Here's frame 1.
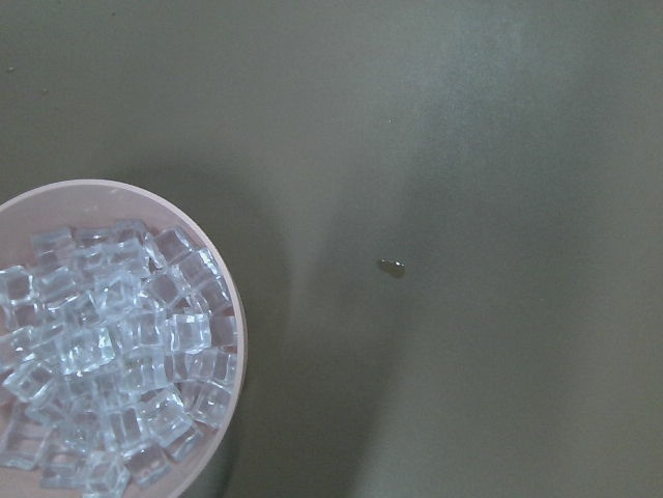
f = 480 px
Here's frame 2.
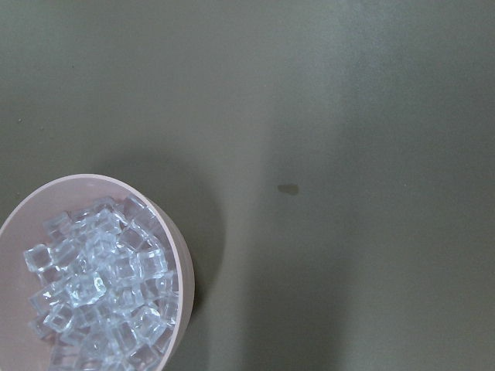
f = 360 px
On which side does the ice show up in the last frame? left
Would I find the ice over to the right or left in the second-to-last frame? left
